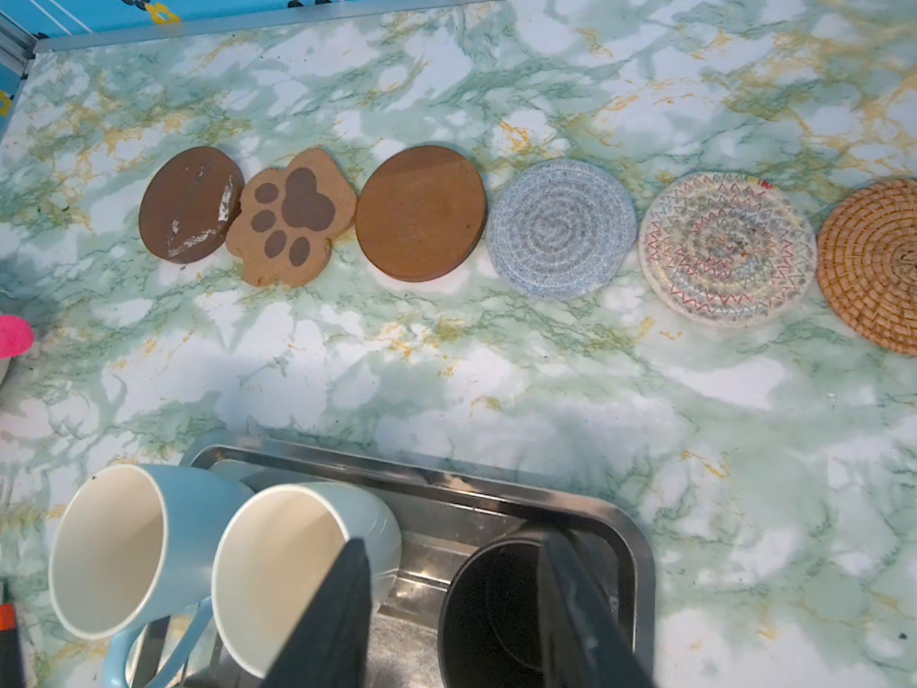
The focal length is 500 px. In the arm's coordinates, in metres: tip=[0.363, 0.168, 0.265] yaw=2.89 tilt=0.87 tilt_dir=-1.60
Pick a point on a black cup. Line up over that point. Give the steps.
Black cup: pixel (488, 637)
Spot straight below the gripper: (535, 516)
Gap right in the image ≈ -0.031 m
Gap up in the image ≈ -0.062 m
Image right, in the arm's axes = (cos(yaw), sin(yaw)) = (cos(2.89), sin(2.89)) = (-0.969, 0.249)
Image up, in the arm's axes = (-sin(yaw), cos(yaw)) = (-0.249, -0.969)
Move = gap right · image right + gap up · image up = -0.031 · (-0.969, 0.249) + (-0.062) · (-0.249, -0.969) = (0.045, 0.052) m
Goal = tip + move = (0.363, 0.168) + (0.045, 0.052) = (0.408, 0.220) m
Length of the move = √(0.045² + 0.052²) = 0.069 m
Lined up before the move (within 0.02 m)? 0.069 ≥ 0.02, so no
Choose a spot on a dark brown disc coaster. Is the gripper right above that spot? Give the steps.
Dark brown disc coaster: pixel (423, 198)
Spot straight below the gripper: (535, 516)
Gap right in the image ≈ -0.076 m
Gap up in the image ≈ 0.220 m
Image right, in the arm's axes = (cos(yaw), sin(yaw)) = (cos(2.89), sin(2.89)) = (-0.969, 0.249)
Image up, in the arm's axes = (-sin(yaw), cos(yaw)) = (-0.249, -0.969)
Move = gap right · image right + gap up · image up = -0.076 · (-0.969, 0.249) + 0.220 · (-0.249, -0.969) = (0.019, -0.232) m
Goal = tip + move = (0.363, 0.168) + (0.019, -0.232) = (0.382, -0.064) m
Length of the move = √(0.019² + (-0.232)²) = 0.233 m
Lined up (within 0.02 m)? 0.233 ≥ 0.02, so no
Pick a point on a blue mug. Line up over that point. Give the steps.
Blue mug: pixel (144, 522)
Spot straight below the gripper: (535, 516)
Gap right in the image ≈ -0.261 m
Gap up in the image ≈ -0.008 m
Image right, in the arm's axes = (cos(yaw), sin(yaw)) = (cos(2.89), sin(2.89)) = (-0.969, 0.249)
Image up, in the arm's axes = (-sin(yaw), cos(yaw)) = (-0.249, -0.969)
Move = gap right · image right + gap up · image up = -0.261 · (-0.969, 0.249) + (-0.008) · (-0.249, -0.969) = (0.255, -0.057) m
Goal = tip + move = (0.363, 0.168) + (0.255, -0.057) = (0.618, 0.111) m
Length of the move = √(0.255² + (-0.057)²) = 0.261 m
Lined up before the move (within 0.02 m)? 0.261 ≥ 0.02, so no
